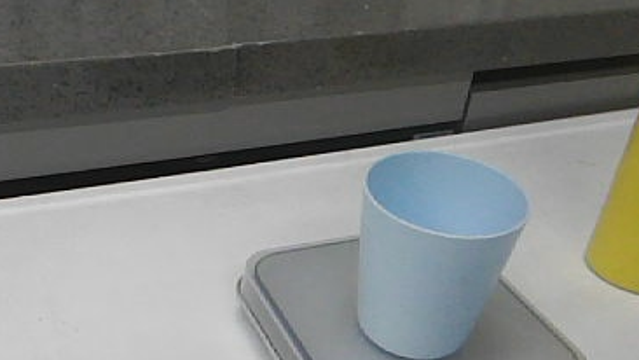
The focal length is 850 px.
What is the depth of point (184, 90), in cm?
57.8
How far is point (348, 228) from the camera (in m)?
0.584
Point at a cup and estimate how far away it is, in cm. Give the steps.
Pixel: (444, 217)
Edge pixels: (379, 345), (465, 157)
Apparent size = sqrt((465 - 379)^2 + (345 - 157)^2) = 207 px
True size: about 10.1 cm
Distance = focal length * true size / apparent size = 850 * 10.1 / 207 = 41.5 cm
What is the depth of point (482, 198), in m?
0.417
